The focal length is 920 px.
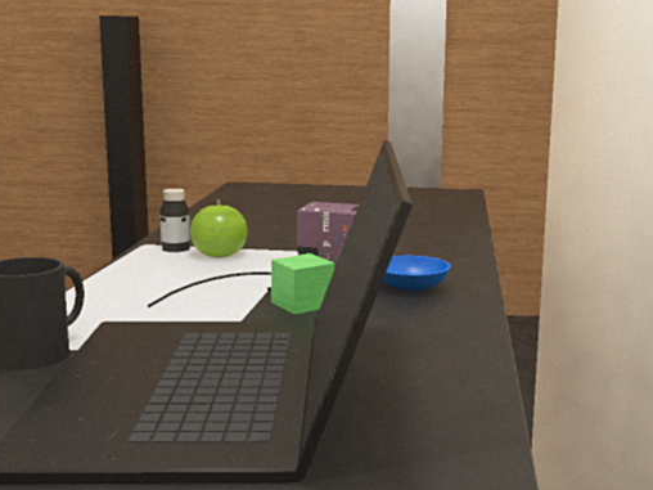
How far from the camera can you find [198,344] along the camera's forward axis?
3.147 ft

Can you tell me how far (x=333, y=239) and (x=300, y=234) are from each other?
4.9 centimetres

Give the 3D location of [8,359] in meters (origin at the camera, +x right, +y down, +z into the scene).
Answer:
(-0.310, 0.112, 0.925)

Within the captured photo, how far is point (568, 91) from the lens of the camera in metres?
1.64

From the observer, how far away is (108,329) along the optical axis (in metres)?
1.01

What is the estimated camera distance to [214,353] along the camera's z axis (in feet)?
3.06

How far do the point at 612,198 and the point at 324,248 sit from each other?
1.304 feet

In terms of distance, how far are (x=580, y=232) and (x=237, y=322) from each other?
65.6 cm

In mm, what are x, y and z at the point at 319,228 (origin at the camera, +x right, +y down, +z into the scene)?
(-10, -23, 1287)

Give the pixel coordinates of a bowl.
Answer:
(415,268)

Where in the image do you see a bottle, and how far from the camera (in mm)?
(175, 221), 1384 mm

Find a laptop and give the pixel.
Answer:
(208, 382)

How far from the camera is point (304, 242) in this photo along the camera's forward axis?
4.258ft

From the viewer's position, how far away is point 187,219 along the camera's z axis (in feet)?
4.58

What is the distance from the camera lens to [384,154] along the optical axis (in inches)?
35.73

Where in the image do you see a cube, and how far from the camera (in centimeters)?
(300, 282), 109.4 centimeters

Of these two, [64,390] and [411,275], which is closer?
[64,390]

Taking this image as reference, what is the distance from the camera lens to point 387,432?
77.8 centimetres

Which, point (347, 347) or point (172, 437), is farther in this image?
point (172, 437)

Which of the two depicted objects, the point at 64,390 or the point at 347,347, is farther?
the point at 64,390

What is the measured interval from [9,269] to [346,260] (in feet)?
1.15
